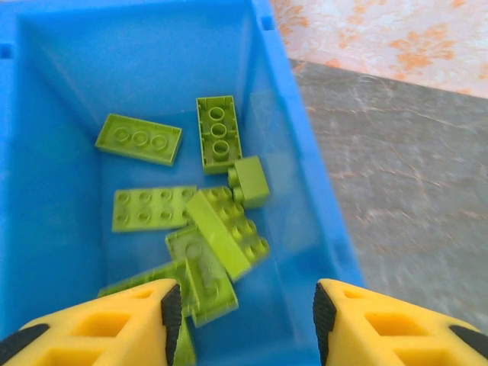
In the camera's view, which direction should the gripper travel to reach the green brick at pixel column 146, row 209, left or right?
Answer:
left
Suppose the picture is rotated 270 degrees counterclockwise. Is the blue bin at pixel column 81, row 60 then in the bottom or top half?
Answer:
top
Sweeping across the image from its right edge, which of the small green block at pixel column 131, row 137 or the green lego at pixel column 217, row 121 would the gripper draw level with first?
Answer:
the green lego
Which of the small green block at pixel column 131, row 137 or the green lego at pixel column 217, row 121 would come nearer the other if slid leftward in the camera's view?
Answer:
the green lego
